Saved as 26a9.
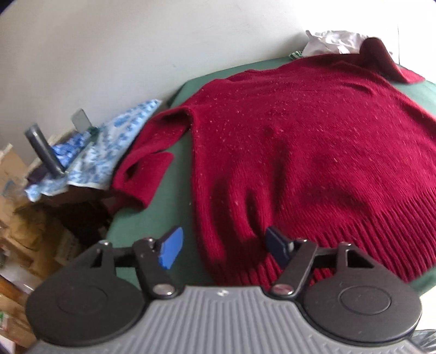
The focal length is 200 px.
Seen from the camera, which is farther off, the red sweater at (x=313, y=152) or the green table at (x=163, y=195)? the green table
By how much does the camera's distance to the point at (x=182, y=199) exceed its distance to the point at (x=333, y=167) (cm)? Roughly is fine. approximately 5cm
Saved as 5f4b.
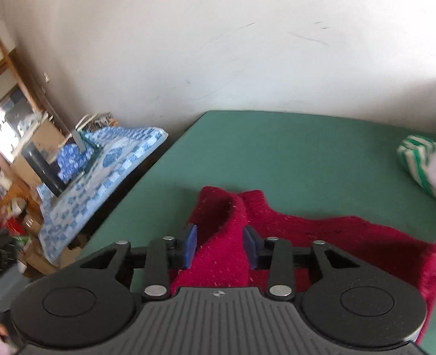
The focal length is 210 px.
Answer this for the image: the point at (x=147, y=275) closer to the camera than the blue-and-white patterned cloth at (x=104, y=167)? yes
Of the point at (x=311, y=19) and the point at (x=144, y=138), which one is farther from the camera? the point at (x=144, y=138)
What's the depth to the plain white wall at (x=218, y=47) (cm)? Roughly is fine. approximately 33cm
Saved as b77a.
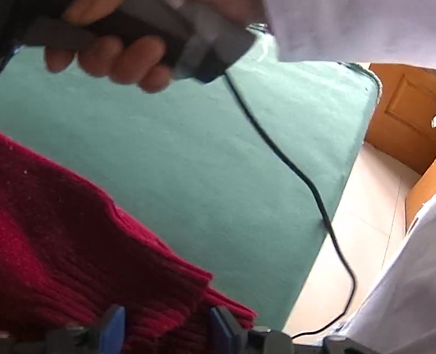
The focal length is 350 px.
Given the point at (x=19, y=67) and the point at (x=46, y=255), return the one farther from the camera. the point at (x=19, y=67)
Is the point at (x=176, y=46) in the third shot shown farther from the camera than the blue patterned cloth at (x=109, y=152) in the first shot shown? no
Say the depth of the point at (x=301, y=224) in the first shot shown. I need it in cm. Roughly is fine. approximately 16cm
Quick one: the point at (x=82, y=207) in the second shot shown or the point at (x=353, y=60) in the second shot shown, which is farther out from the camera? the point at (x=82, y=207) in the second shot shown
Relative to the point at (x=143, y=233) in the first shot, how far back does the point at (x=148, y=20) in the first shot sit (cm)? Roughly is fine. approximately 32cm
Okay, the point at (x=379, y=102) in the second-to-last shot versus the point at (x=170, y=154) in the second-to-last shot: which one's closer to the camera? the point at (x=379, y=102) in the second-to-last shot
